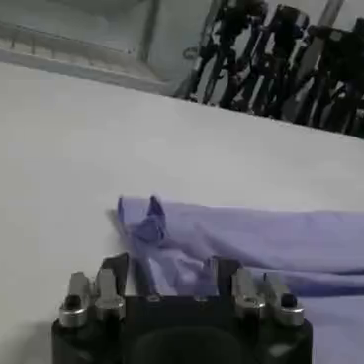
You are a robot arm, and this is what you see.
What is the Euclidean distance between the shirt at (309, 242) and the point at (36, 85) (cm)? It's about 44.5 cm.
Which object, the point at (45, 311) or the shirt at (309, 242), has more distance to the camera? The shirt at (309, 242) sits farther back.
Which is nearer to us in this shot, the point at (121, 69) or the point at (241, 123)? The point at (241, 123), it seems.
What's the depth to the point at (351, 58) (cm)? Somewhere near 142.2 cm.
